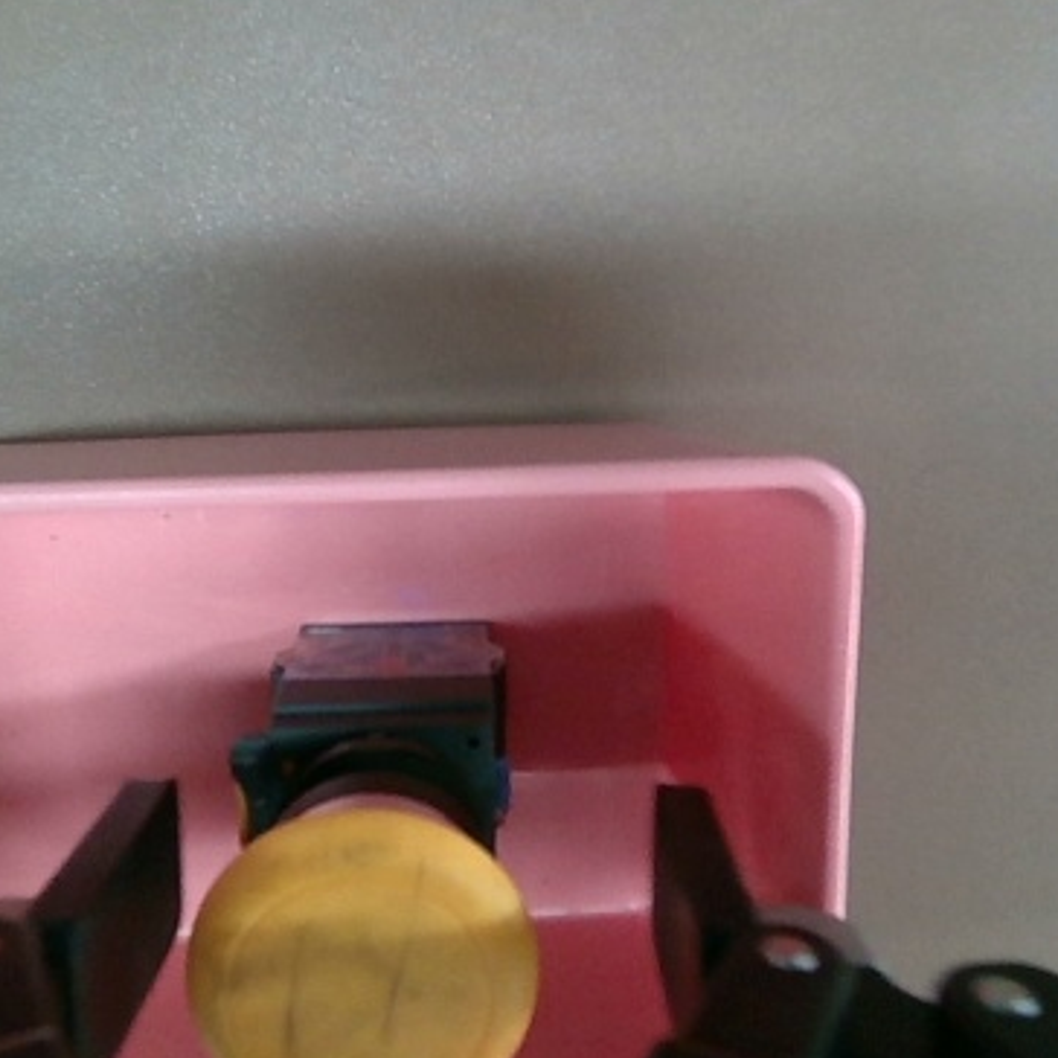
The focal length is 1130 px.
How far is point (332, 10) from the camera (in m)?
0.184
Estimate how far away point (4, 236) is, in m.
0.186
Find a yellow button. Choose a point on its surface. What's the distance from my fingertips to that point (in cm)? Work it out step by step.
Where the fingertips would meet: pixel (424, 838), depth ≈ 16.4 cm
Yellow button: pixel (364, 946), depth ≈ 12.1 cm
Forward = object depth − fingertip depth = 12.1 − 16.4 = -4.3 cm
Right of the fingertips ≈ -0.4 cm
Down from the fingertips ≈ -0.4 cm
Distance = √(forward² + right² + down²) = √((-4.3)² + (-0.4)² + (-0.4)²) = 4.3 cm
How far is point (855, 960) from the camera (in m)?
0.112
